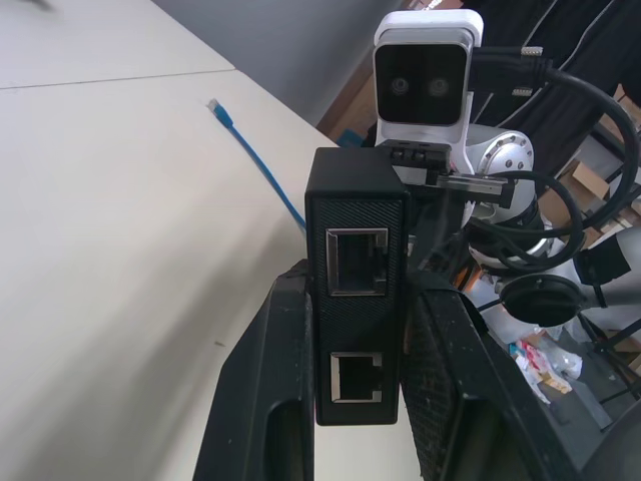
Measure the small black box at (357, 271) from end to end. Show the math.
Real size: about 7.1 cm
Opposite edges: (357, 148), (357, 424)
Apparent size = 424 - 148 = 276 px
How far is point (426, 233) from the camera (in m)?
0.191
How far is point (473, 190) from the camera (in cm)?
18.8
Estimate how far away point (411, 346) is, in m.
0.080
